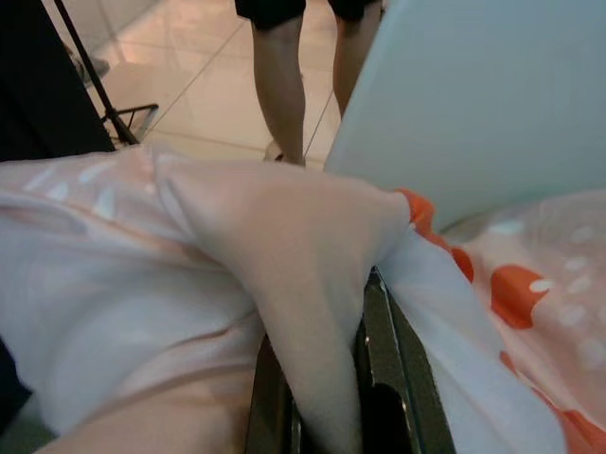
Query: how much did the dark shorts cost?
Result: can't tell what they cost from a photo.
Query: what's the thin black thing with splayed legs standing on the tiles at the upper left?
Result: a stand, maybe a tripod
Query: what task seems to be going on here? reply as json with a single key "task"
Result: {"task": "gripping and handling a piece of fabric"}
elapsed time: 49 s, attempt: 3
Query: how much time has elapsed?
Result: 49 s
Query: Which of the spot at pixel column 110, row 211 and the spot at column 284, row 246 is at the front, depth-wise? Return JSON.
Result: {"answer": "spot at column 284, row 246"}
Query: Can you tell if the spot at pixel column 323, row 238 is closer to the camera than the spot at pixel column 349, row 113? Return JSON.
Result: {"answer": true}
